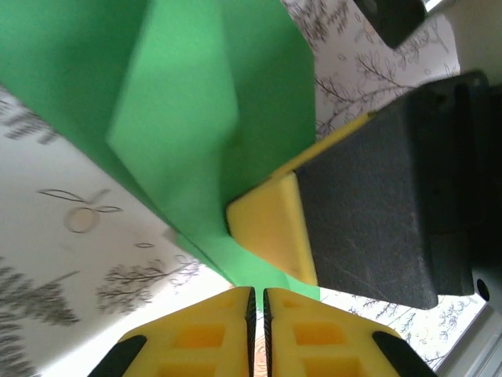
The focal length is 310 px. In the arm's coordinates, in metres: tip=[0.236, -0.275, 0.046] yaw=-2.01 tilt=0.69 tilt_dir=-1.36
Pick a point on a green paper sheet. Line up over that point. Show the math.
Green paper sheet: at (225, 104)
Where the gripper would land: (214, 272)
Error right in the picture ≈ 0.002 m
Error up in the picture ≈ 0.065 m
Picture right, in the arm's axes = (cos(yaw), sin(yaw)) = (cos(-2.01), sin(-2.01)) = (-0.425, -0.905)
Picture up, in the arm's axes = (-sin(yaw), cos(yaw)) = (0.905, -0.425)
Move = error right × picture right + error up × picture up = 0.002 × (-0.425, -0.905) + 0.065 × (0.905, -0.425) = (0.058, -0.029) m
Goal = tip + move = (0.236, -0.275) + (0.058, -0.029) = (0.294, -0.304) m
Length of the move = √(0.058² + (-0.029)²) = 0.065 m
Lined up before the move (within 0.02 m)? 0.065 ≥ 0.02, so no
